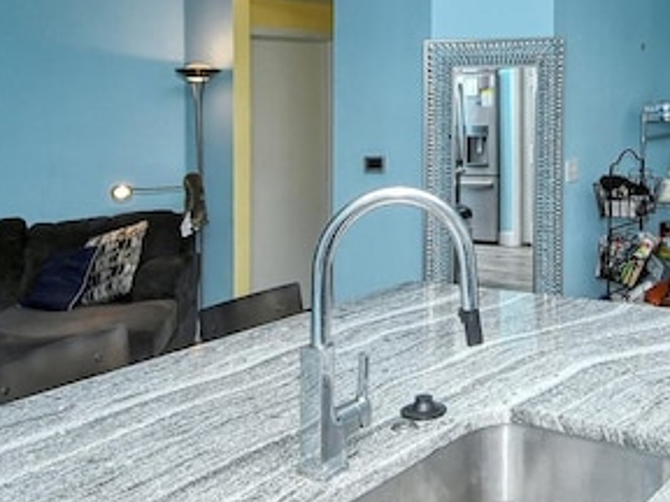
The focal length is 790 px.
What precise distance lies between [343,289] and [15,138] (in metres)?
2.50

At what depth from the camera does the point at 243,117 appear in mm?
5155

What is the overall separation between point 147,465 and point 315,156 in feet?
15.7

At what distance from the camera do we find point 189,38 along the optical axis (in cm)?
535

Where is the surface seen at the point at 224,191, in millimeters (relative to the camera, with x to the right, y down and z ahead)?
(-675, -391, 5246)

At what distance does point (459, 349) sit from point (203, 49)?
4088 millimetres

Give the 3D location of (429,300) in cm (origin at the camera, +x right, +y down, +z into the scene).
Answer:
(25, 13, 203)

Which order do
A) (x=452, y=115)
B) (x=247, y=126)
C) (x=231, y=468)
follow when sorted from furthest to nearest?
(x=247, y=126)
(x=452, y=115)
(x=231, y=468)

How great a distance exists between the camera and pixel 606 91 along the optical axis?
13.6 ft

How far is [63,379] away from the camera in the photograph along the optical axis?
183cm

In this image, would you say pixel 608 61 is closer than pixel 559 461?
No

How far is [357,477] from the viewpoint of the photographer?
3.56 feet

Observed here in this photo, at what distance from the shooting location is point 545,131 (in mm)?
3898

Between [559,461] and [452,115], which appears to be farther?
[452,115]

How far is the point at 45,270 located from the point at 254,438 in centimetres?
354

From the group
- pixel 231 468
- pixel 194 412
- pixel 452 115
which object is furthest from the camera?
pixel 452 115

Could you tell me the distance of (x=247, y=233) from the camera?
5.29 m

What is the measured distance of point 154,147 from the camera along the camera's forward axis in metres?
5.49

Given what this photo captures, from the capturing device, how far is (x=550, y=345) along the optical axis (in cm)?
157

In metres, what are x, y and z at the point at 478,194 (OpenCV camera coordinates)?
(0.75, -0.30, 4.04)

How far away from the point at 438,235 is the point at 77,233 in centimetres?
207

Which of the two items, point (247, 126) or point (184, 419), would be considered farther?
point (247, 126)

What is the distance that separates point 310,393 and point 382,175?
3286 mm
